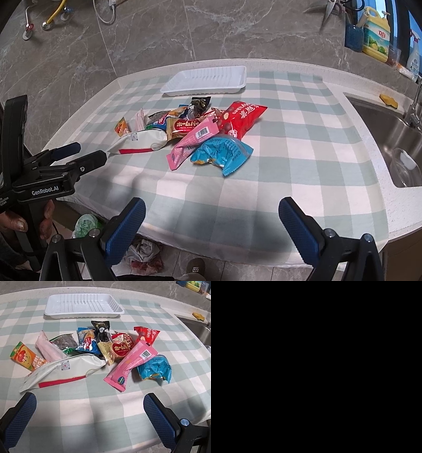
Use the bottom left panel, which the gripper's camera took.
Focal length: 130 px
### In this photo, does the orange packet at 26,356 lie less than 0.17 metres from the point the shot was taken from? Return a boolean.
false

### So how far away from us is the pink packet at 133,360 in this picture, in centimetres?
Around 25.5 centimetres.

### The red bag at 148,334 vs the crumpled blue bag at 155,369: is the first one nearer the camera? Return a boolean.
false

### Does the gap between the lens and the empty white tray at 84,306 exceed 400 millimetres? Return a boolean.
true

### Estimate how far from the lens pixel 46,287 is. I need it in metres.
Roughly 0.467 metres from the viewpoint.

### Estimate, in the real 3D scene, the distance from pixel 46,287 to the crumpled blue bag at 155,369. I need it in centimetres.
Best guess: 54.8 centimetres.

